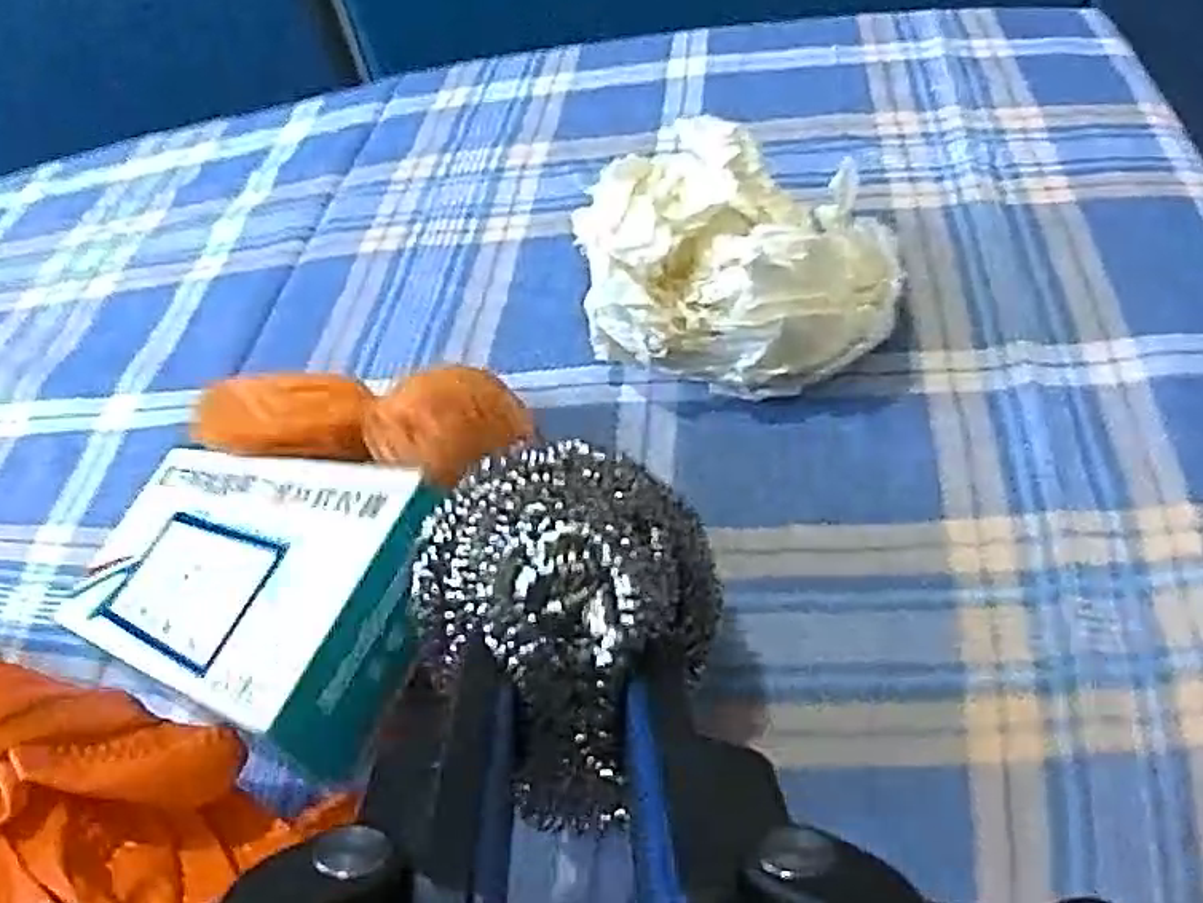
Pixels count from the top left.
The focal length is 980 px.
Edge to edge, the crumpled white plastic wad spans 2.7 inches.
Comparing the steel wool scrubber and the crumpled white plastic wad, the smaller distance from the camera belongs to the steel wool scrubber.
